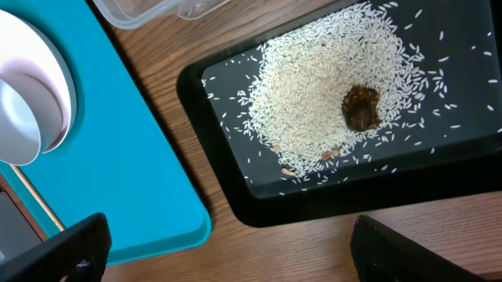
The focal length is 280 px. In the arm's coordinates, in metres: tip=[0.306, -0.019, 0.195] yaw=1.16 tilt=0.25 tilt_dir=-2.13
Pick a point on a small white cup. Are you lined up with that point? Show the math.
Small white cup: pixel (10, 111)
Spot straight below the gripper: (279, 90)
Gap right in the picture ≈ -0.364 m
Gap up in the picture ≈ -0.054 m
Picture right, in the arm's axes = (cos(yaw), sin(yaw)) = (cos(1.16), sin(1.16)) = (0.399, 0.917)
Picture up, in the arm's axes = (-sin(yaw), cos(yaw)) = (-0.917, 0.399)
Move = gap right × picture right + gap up × picture up = -0.364 × (0.399, 0.917) + (-0.054) × (-0.917, 0.399) = (-0.096, -0.355) m
Goal = tip + move = (0.306, -0.019) + (-0.096, -0.355) = (0.210, -0.374) m
Length of the move = √((-0.096)² + (-0.355)²) = 0.368 m
Lined up (within 0.02 m)? 0.368 ≥ 0.02, so no
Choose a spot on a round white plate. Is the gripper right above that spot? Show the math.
Round white plate: pixel (5, 46)
Spot straight below the gripper: (279, 90)
Gap right in the picture ≈ -0.343 m
Gap up in the picture ≈ 0.034 m
Picture right, in the arm's axes = (cos(yaw), sin(yaw)) = (cos(1.16), sin(1.16)) = (0.399, 0.917)
Picture up, in the arm's axes = (-sin(yaw), cos(yaw)) = (-0.917, 0.399)
Move = gap right × picture right + gap up × picture up = -0.343 × (0.399, 0.917) + 0.034 × (-0.917, 0.399) = (-0.168, -0.301) m
Goal = tip + move = (0.306, -0.019) + (-0.168, -0.301) = (0.138, -0.320) m
Length of the move = √((-0.168)² + (-0.301)²) = 0.345 m
Lined up (within 0.02 m)? 0.345 ≥ 0.02, so no
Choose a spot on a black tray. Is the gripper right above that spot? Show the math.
Black tray: pixel (450, 173)
Spot straight below the gripper: (279, 90)
Gap right in the picture ≈ 0.164 m
Gap up in the picture ≈ -0.067 m
Picture right, in the arm's axes = (cos(yaw), sin(yaw)) = (cos(1.16), sin(1.16)) = (0.399, 0.917)
Picture up, in the arm's axes = (-sin(yaw), cos(yaw)) = (-0.917, 0.399)
Move = gap right × picture right + gap up × picture up = 0.164 × (0.399, 0.917) + (-0.067) × (-0.917, 0.399) = (0.127, 0.124) m
Goal = tip + move = (0.306, -0.019) + (0.127, 0.124) = (0.433, 0.105) m
Length of the move = √(0.127² + 0.124²) = 0.177 m
Lined up (within 0.02 m)? 0.177 ≥ 0.02, so no
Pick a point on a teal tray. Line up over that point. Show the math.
Teal tray: pixel (111, 173)
Spot straight below the gripper: (279, 90)
Gap right in the picture ≈ -0.221 m
Gap up in the picture ≈ -0.134 m
Picture right, in the arm's axes = (cos(yaw), sin(yaw)) = (cos(1.16), sin(1.16)) = (0.399, 0.917)
Picture up, in the arm's axes = (-sin(yaw), cos(yaw)) = (-0.917, 0.399)
Move = gap right × picture right + gap up × picture up = -0.221 × (0.399, 0.917) + (-0.134) × (-0.917, 0.399) = (0.035, -0.256) m
Goal = tip + move = (0.306, -0.019) + (0.035, -0.256) = (0.341, -0.275) m
Length of the move = √(0.035² + (-0.256)²) = 0.258 m
Lined up before the move (within 0.02 m)? 0.258 ≥ 0.02, so no
